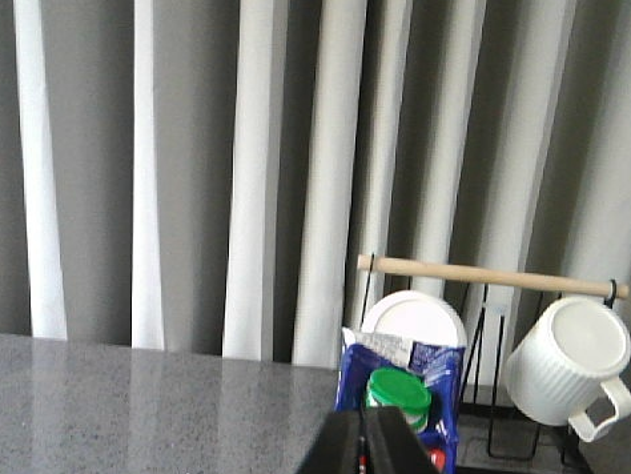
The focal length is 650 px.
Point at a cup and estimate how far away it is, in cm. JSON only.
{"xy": [570, 358], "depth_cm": 52.3}
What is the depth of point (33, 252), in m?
0.731
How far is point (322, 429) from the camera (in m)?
0.104
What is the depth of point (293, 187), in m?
0.732
